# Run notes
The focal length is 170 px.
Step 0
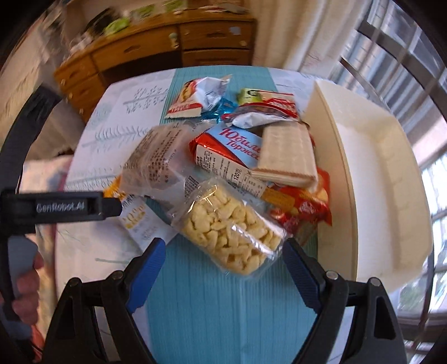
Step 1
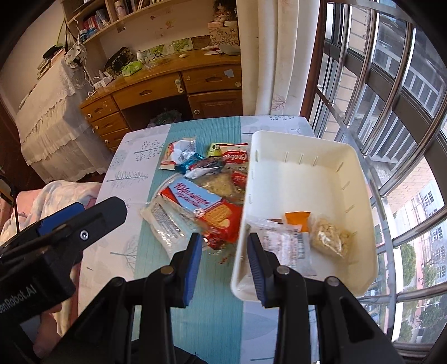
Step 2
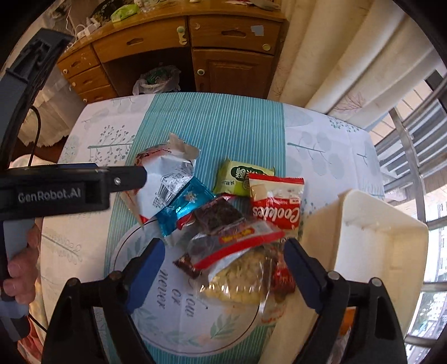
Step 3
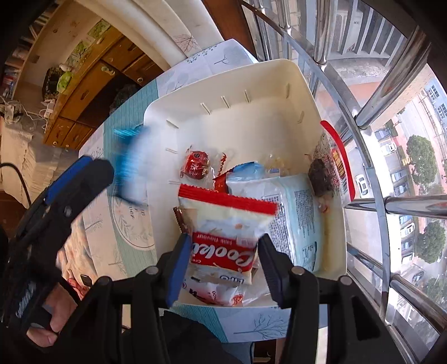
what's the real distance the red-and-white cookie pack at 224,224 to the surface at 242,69 216 mm.
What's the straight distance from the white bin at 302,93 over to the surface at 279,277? 226 mm.
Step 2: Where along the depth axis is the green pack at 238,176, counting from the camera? 201 mm.
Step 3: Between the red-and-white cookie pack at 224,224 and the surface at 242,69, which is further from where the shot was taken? The surface at 242,69.
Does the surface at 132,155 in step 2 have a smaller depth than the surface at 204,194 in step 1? Yes.
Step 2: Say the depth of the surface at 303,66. 204 mm.
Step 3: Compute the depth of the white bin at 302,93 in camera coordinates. 187 mm.
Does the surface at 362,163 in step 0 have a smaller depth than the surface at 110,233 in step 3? Yes.
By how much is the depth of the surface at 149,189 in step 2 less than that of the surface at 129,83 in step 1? 587 mm.
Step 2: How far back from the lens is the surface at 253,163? 226 mm.
